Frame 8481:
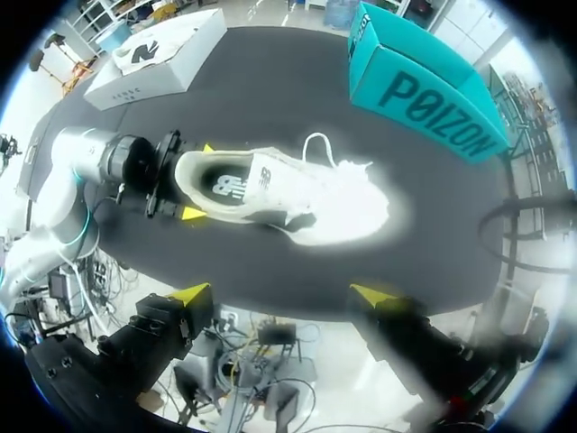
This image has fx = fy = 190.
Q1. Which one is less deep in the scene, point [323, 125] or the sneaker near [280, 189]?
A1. sneaker near [280, 189]

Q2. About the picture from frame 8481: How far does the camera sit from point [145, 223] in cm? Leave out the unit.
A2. 28.8

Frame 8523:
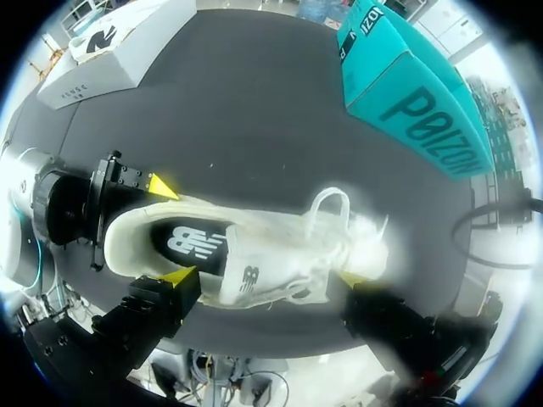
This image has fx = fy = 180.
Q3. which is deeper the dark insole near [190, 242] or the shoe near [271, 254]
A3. dark insole

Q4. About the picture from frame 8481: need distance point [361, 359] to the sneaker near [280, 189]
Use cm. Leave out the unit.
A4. 141.7

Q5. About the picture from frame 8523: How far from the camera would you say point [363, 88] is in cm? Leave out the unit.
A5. 17.7

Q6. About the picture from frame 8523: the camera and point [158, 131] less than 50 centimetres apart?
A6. yes

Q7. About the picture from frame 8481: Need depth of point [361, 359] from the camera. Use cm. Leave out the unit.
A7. 99.2

